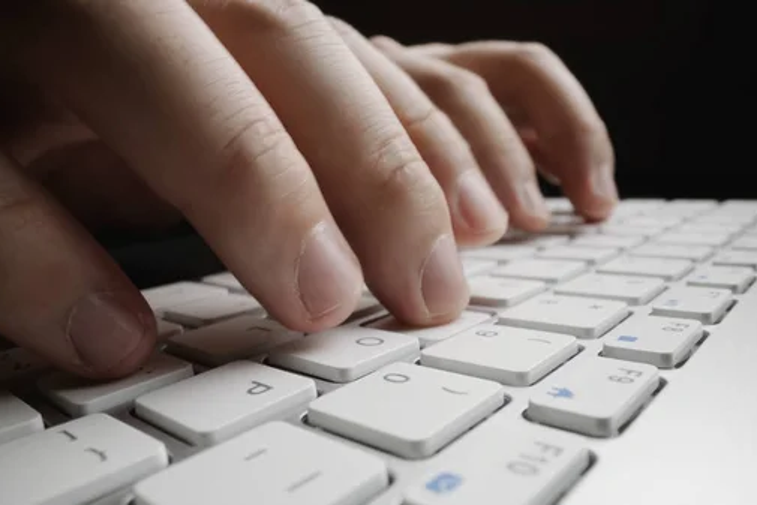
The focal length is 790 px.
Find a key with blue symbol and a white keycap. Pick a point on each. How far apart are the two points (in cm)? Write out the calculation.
Key with blue symbol: at (592, 394), depth ≈ 7.7 cm
White keycap: at (406, 408), depth ≈ 7.5 cm
Offset across the image ≈ 1.8 cm
Depth offset = 7.7 - 7.5 = 0.2 cm
Distance = √(offset across the image² + depth offset²) = √(1.8² + 0.2²) = 1.8 cm
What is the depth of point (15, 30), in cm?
10.4
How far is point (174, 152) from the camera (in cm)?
9.7
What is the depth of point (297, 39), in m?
0.113
